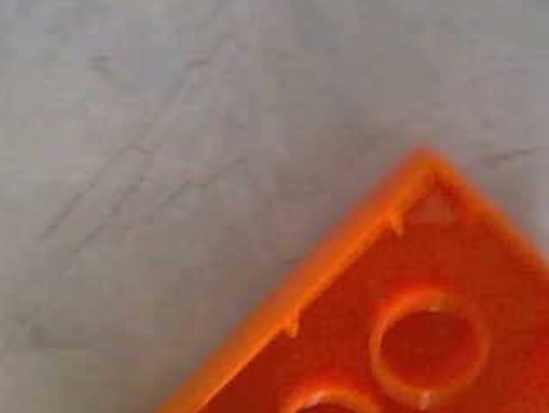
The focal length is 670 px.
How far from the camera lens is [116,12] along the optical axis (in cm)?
7.8

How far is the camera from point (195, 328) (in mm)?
88

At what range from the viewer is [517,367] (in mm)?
77

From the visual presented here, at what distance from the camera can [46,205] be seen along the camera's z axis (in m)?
0.085

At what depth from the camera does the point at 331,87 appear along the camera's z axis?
0.261 ft

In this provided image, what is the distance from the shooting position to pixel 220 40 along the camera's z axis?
7.9cm

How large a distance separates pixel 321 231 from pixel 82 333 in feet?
0.114

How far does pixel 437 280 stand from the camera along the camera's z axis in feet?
0.249

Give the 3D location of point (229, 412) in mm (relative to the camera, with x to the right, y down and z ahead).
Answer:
(-5, 24, 79)

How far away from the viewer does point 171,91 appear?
80mm

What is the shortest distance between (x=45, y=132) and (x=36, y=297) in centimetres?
2.2

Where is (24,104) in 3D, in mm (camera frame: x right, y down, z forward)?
(-31, -12, 81)

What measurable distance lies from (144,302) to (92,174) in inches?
0.71
